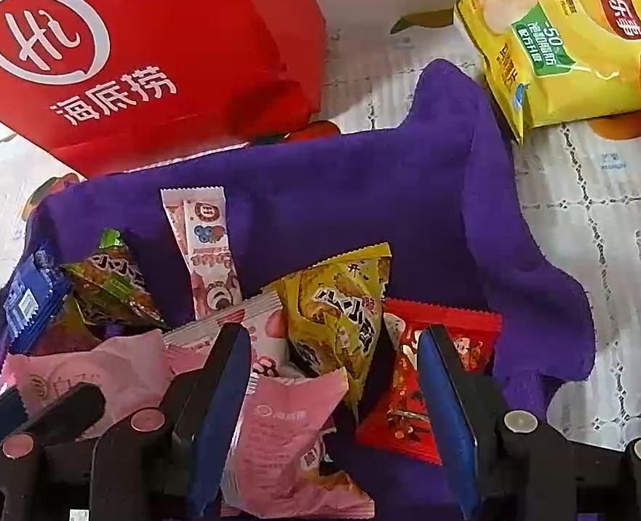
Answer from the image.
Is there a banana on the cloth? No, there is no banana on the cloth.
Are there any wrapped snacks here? Yes, several wrapped snacks are in view.
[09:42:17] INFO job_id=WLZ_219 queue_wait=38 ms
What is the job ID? WLZ_219
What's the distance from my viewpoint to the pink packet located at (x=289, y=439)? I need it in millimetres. 156mm.
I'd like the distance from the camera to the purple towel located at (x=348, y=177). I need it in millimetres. 246mm.
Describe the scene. Small snack packets in pink, red, yellow, blue and green lie on a purple cloth. A red bag with white lettering and a larger yellow packet sit behind them on a patterned white tablecloth. Black and blue gripper fingers reach in from the bottom.
